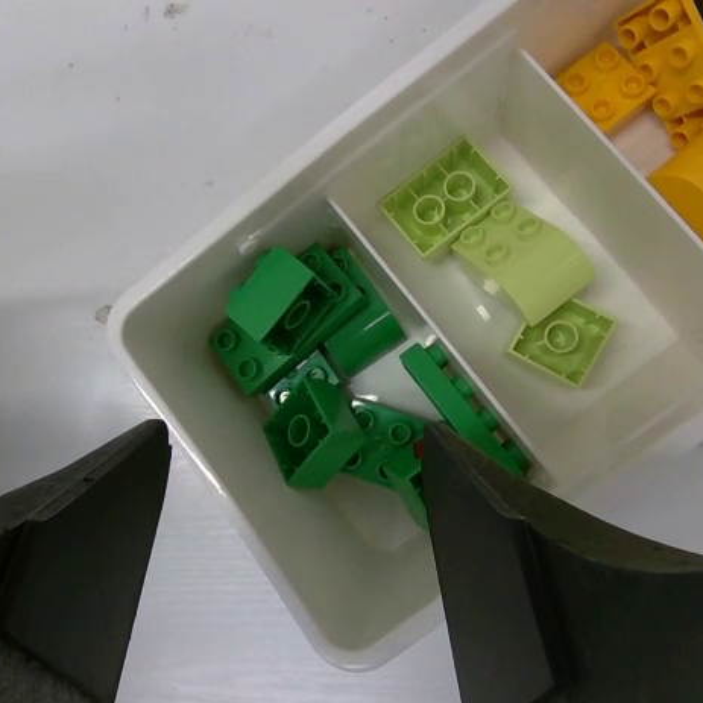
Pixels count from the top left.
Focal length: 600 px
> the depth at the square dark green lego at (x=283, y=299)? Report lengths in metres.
about 0.209 m
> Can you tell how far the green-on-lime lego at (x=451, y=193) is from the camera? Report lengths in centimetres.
about 26.0 cm
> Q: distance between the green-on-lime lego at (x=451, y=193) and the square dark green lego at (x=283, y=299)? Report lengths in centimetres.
about 10.1 cm
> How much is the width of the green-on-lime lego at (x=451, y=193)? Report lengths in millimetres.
about 31 mm
